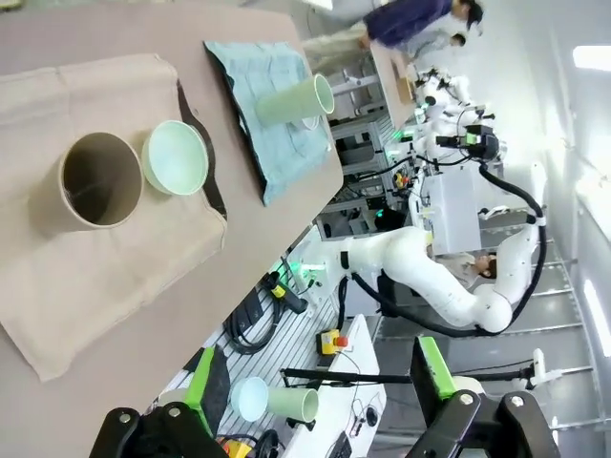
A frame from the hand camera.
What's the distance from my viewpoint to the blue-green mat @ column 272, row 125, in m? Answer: I'd estimate 0.76 metres.
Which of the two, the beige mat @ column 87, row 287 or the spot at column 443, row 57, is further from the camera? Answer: I think the spot at column 443, row 57.
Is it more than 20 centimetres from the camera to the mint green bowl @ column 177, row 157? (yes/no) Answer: Yes
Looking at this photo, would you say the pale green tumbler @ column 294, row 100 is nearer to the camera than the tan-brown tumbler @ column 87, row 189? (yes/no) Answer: No
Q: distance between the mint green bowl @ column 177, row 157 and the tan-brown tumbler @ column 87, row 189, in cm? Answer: They're about 18 centimetres apart.
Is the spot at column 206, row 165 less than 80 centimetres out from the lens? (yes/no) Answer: Yes
